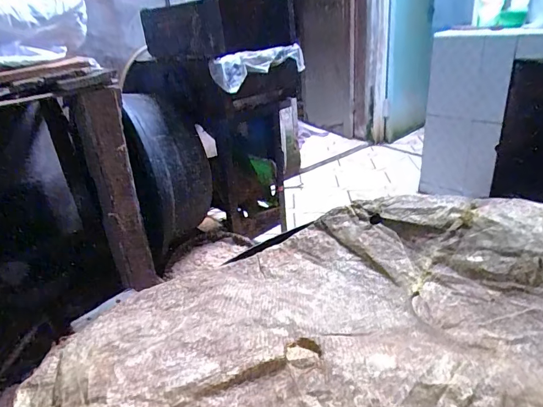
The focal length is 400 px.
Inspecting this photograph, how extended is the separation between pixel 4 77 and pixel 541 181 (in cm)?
219.8

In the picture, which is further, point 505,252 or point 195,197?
point 195,197

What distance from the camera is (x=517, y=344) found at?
1.140ft

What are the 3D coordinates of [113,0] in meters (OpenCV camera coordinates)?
(-0.514, -0.658, 1.304)

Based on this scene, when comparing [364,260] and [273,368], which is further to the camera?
[364,260]

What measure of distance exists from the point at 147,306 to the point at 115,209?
0.889m

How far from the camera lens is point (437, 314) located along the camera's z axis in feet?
1.205

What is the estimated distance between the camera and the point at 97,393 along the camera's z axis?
204mm

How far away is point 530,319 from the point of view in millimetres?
360

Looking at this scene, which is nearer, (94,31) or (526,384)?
(526,384)

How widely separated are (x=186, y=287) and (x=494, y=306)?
28.7 cm

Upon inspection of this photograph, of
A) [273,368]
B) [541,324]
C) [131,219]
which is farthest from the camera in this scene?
[131,219]

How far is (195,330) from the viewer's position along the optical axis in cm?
25.1

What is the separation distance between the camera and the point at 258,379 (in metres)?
0.228

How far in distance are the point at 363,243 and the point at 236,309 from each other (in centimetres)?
21.3

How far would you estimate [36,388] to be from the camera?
0.757ft

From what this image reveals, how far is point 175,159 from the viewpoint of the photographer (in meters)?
1.312

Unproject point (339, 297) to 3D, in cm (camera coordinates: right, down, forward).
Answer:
(6.6, 9.2, 39.0)

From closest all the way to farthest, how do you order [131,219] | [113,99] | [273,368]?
[273,368], [113,99], [131,219]

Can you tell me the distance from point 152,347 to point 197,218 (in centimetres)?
147.4

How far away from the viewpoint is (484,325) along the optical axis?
0.365m

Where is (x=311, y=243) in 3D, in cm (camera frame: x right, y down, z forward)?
(4.7, 4.7, 46.6)

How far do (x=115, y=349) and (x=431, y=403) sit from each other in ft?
0.608
